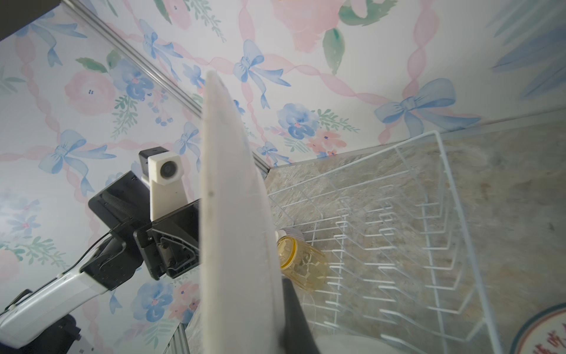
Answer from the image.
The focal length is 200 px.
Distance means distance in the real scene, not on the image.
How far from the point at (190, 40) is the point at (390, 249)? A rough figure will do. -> About 28 inches.
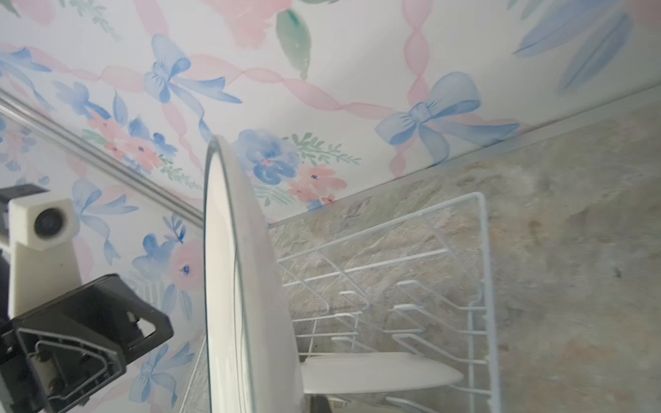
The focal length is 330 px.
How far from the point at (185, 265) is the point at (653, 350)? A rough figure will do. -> About 35 inches.
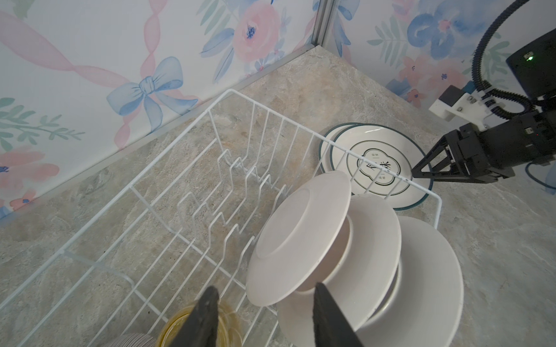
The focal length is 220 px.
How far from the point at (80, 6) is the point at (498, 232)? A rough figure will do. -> About 28 inches.
